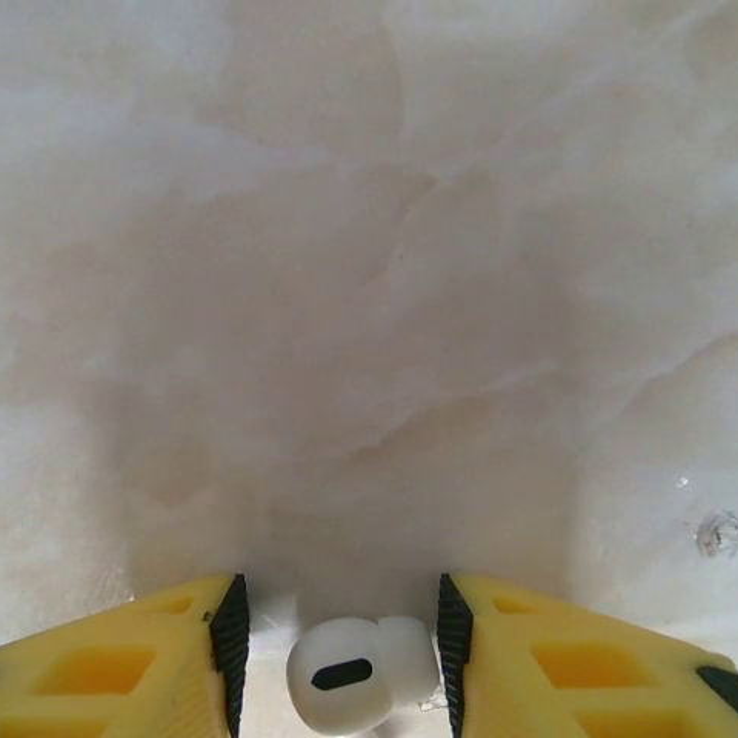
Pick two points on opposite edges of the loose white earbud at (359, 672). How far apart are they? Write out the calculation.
Actual size ≈ 2.1 cm
Opposite edges: (289, 690), (434, 654)
Size in the image = sqrt((434 - 289)^2 + (690 - 654)^2) = 149 px
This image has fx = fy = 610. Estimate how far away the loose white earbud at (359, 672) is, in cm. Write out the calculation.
Depth = focal length * actual size / size in the image = 610 * 2.1 / 149 = 8.6 cm
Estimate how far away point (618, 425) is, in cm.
8.5
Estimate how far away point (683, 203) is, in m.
0.08
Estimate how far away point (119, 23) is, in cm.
7.1
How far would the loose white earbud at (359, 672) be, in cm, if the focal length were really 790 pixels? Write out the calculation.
Depth = focal length * actual size / size in the image = 790 * 2.1 / 149 = 11.1 cm
